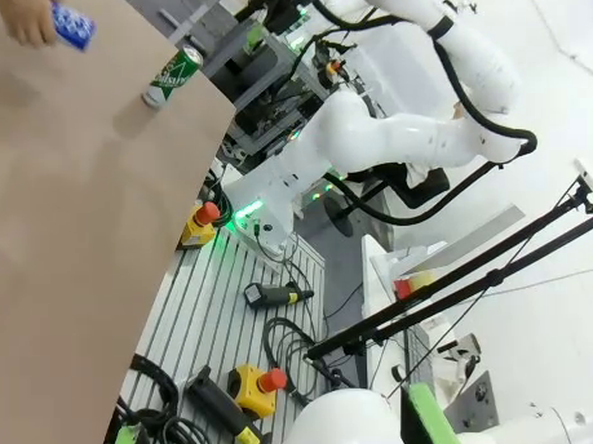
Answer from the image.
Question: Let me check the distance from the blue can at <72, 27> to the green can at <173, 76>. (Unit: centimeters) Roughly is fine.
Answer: 29 centimeters

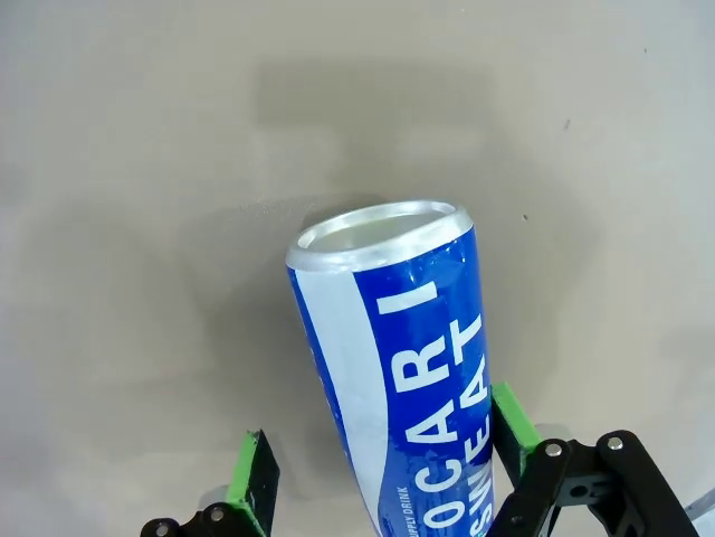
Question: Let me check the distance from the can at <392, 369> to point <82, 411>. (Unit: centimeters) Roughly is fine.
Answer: 13 centimeters

